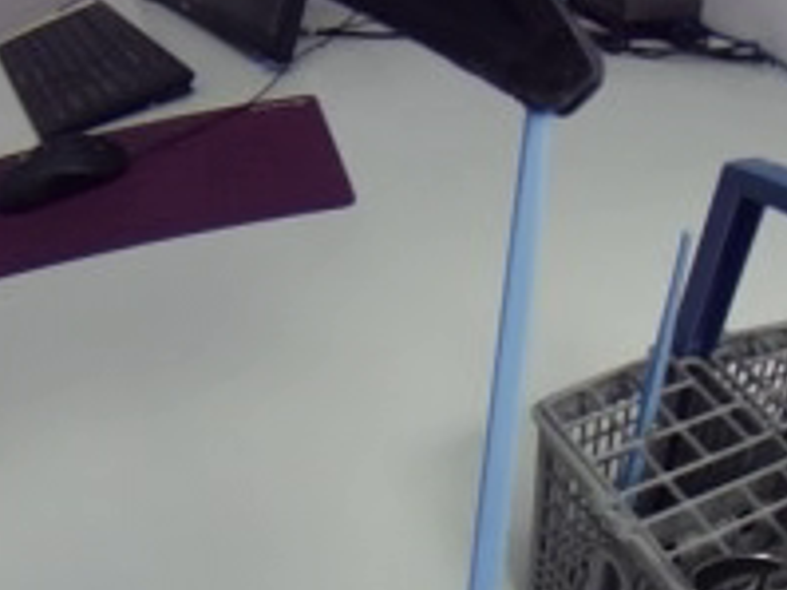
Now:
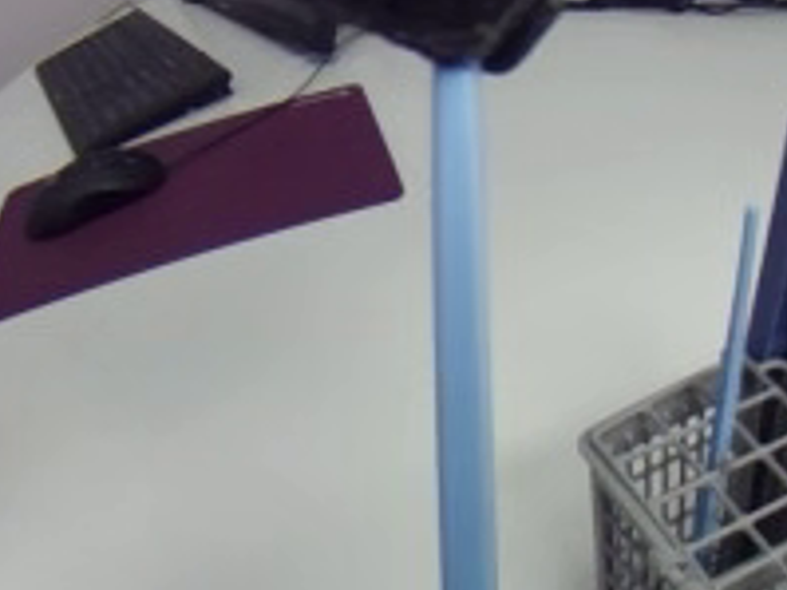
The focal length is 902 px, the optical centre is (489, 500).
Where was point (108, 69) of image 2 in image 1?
[72, 57]
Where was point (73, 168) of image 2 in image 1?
[42, 149]
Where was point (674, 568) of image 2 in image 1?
[608, 508]
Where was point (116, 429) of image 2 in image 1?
[87, 391]
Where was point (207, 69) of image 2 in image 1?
[170, 67]
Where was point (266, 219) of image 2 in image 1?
[228, 213]
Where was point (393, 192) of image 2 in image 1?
[347, 198]
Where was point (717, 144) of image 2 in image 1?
[643, 179]
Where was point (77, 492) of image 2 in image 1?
[50, 445]
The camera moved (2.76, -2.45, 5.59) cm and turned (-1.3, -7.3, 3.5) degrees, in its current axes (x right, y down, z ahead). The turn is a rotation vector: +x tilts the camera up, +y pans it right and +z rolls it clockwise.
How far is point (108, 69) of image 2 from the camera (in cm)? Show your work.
Same point in image 1: (72, 57)
Lens distortion: too large to triangulate
Depth ≈ 88.7 cm
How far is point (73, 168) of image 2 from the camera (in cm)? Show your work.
Same point in image 1: (42, 149)
Lens distortion: too large to triangulate
Depth ≈ 64.3 cm
